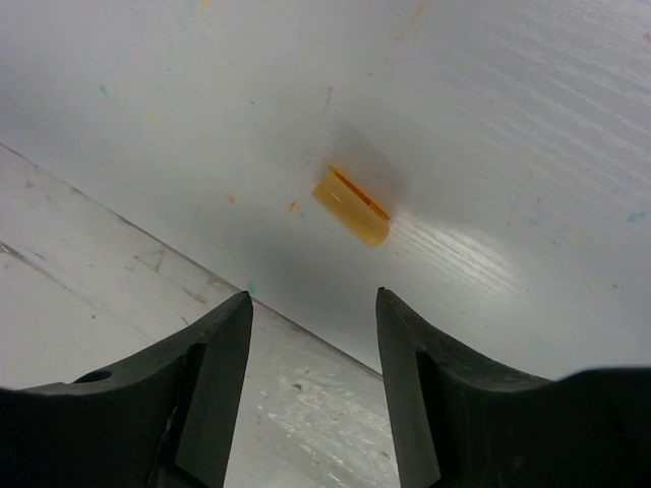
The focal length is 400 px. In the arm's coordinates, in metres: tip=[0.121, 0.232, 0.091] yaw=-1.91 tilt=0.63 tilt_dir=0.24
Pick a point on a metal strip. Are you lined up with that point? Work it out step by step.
Metal strip: at (351, 207)
Spot straight below the gripper: (367, 240)
Gap right in the image ~ -0.004 m
Gap up in the image ~ 0.020 m
Image right, in the arm's axes = (cos(yaw), sin(yaw)) = (cos(-1.91), sin(-1.91)) = (-0.333, -0.943)
Image up, in the arm's axes = (-sin(yaw), cos(yaw)) = (0.943, -0.333)
Move = gap right * image right + gap up * image up = -0.004 * (-0.333, -0.943) + 0.020 * (0.943, -0.333) = (0.020, -0.003) m
New position = tip + move = (0.121, 0.232) + (0.020, -0.003) = (0.141, 0.229) m
Length of the move = sqrt(0.020**2 + (-0.003)**2) = 0.02022 m
Lined up (within 0.02 m)? 0.02022 >= 0.02, so no
